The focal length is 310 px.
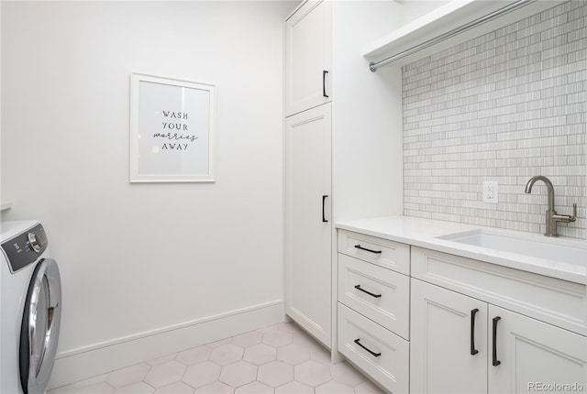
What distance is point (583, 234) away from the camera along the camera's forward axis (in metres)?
1.32

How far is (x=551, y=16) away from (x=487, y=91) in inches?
14.9

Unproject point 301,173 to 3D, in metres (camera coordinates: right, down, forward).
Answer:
(0.05, -0.16, 2.17)

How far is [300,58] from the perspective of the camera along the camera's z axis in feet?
7.11

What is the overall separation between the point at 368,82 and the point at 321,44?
0.37 m

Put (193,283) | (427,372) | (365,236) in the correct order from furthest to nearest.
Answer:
1. (193,283)
2. (365,236)
3. (427,372)

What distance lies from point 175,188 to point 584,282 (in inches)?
77.7

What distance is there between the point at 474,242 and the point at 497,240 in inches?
4.0

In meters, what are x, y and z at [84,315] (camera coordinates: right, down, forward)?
(-1.20, 0.68, 1.78)

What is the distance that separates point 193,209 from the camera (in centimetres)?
208

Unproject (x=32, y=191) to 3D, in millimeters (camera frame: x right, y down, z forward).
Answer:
(-1380, -32, 1643)

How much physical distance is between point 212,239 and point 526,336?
1756mm

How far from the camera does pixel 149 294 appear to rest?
1.96m

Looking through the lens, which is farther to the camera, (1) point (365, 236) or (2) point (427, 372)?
(1) point (365, 236)

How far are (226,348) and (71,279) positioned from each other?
1.03 m

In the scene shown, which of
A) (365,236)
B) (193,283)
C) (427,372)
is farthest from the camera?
(193,283)

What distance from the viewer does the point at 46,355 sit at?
1393 millimetres

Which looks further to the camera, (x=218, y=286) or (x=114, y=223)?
(x=218, y=286)

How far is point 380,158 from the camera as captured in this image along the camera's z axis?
79.5 inches

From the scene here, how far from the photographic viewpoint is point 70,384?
173cm

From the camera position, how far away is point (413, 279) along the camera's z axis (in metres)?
1.39

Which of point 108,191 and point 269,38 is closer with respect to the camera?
point 108,191

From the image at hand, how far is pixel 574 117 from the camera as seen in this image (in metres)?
1.34
